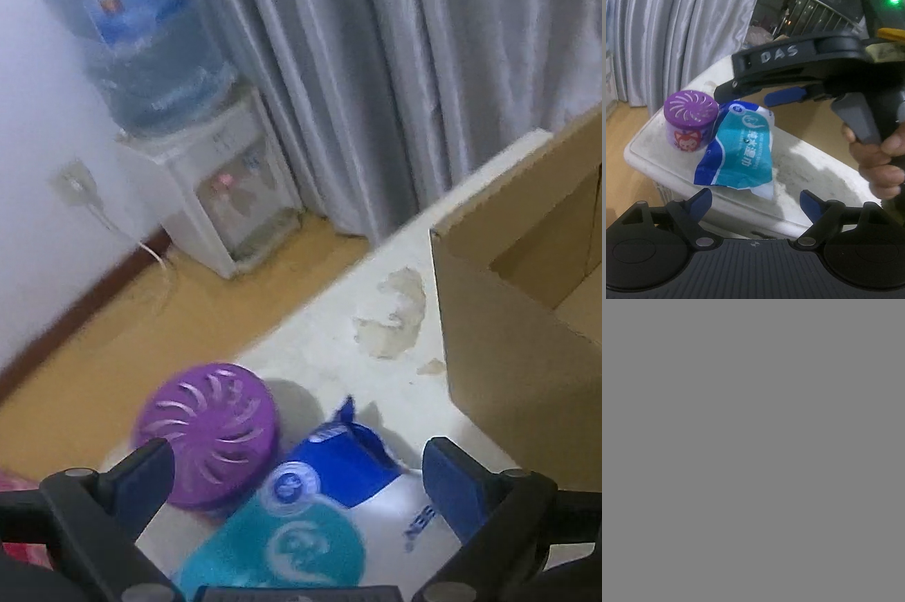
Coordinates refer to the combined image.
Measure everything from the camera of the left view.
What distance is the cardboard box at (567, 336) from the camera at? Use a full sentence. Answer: The depth of the cardboard box at (567, 336) is 11.9 centimetres.
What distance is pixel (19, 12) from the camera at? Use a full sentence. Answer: The depth of pixel (19, 12) is 73.0 centimetres.
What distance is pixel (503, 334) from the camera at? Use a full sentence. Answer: The depth of pixel (503, 334) is 14.7 centimetres.
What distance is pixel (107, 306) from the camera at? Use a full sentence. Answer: The depth of pixel (107, 306) is 125.2 centimetres.
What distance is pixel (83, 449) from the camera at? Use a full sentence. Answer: The depth of pixel (83, 449) is 99.9 centimetres.
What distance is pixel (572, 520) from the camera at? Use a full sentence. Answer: The depth of pixel (572, 520) is 7.4 centimetres.
